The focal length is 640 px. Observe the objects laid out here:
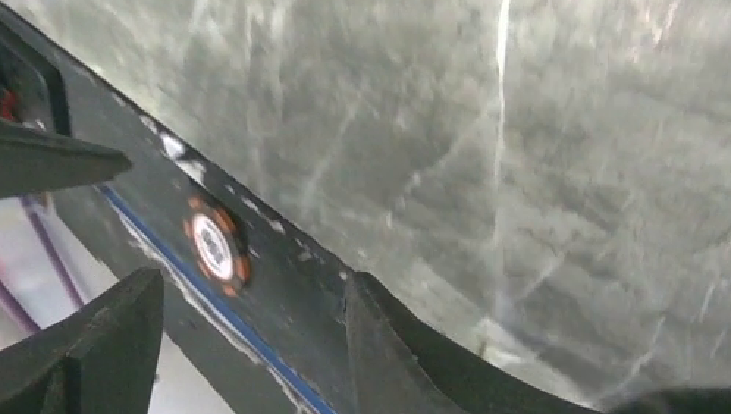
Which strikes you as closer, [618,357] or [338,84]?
[618,357]

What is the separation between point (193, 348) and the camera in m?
0.29

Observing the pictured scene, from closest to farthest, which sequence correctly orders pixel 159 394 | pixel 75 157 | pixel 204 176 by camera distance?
pixel 75 157 → pixel 204 176 → pixel 159 394

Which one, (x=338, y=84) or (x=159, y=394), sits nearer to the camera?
(x=338, y=84)

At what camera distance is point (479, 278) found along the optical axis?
151 millimetres

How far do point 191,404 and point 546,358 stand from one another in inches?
9.09

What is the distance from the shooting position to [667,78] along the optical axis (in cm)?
10.7

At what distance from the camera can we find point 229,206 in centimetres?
22.4

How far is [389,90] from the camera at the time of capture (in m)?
0.15

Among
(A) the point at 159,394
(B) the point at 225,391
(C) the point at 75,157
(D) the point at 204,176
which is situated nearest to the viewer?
(C) the point at 75,157

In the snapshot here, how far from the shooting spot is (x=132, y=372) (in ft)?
0.38

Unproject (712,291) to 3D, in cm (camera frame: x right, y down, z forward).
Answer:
(5.7, 1.4, 11.4)

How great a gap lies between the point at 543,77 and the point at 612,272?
0.127 ft

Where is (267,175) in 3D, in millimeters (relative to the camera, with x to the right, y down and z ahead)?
(-31, -10, 201)

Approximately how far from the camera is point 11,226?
45.8cm

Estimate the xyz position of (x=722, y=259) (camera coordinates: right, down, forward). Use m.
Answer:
(0.057, 0.008, 0.111)

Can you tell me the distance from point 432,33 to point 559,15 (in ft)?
0.09

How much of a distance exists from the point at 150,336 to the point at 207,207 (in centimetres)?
10.7

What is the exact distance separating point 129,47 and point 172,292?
112 millimetres

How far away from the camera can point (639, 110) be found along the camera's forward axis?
0.11 meters

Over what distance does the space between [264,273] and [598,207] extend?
0.13m

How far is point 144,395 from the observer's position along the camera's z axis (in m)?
0.12

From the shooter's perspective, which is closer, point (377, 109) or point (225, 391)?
point (377, 109)
